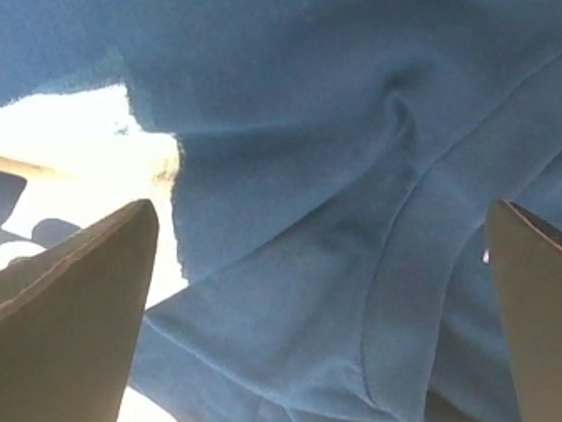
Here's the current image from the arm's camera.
If you measured straight from pixel (217, 227) to pixel (486, 409) with a ruler, what would you get? (Unit: meters) Number only.
0.100

Given pixel (39, 294) and pixel (486, 409), return the one farther from the camera.
pixel (486, 409)

Estimate how far from the lens pixel (57, 49) is. (Unit: meters) Number only.
0.186

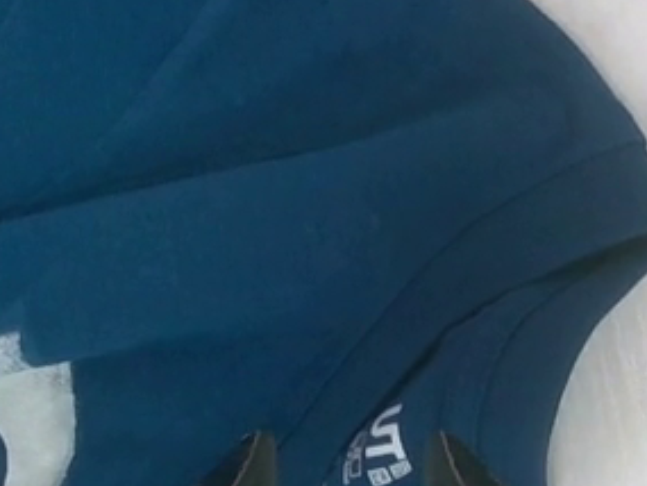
If you measured straight from pixel (468, 382) to pixel (207, 373) with a ruler, what would you get? (Unit: meters) Number only.
0.085

Estimate how far from the lens pixel (391, 400) is. (Unit: meters) Number only.
0.235

